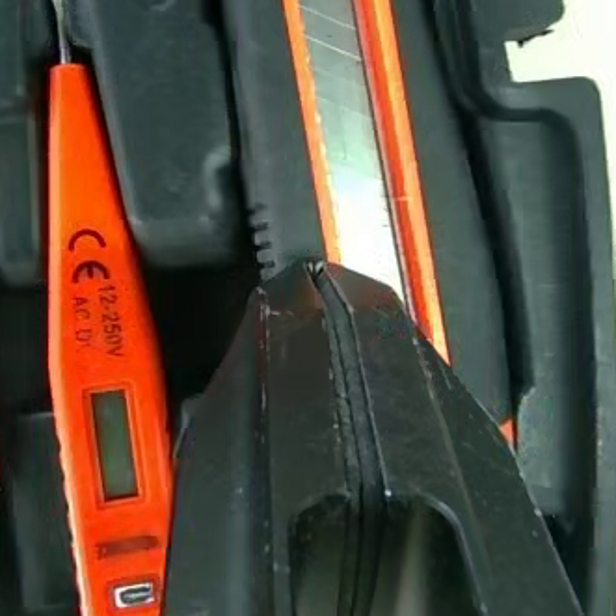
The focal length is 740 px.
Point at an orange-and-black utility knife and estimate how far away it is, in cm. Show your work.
Position in the image: (103, 350)
Edges: (48, 313), (146, 300)
Apparent size = √((146 - 48)² + (313 - 300)²) = 99 px
Actual size ≈ 1.5 cm
Depth = focal length · actual size / apparent size = 740 · 1.5 / 99 = 11.2 cm
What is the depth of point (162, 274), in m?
0.119
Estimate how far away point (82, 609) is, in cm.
11.2
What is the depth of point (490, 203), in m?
0.113
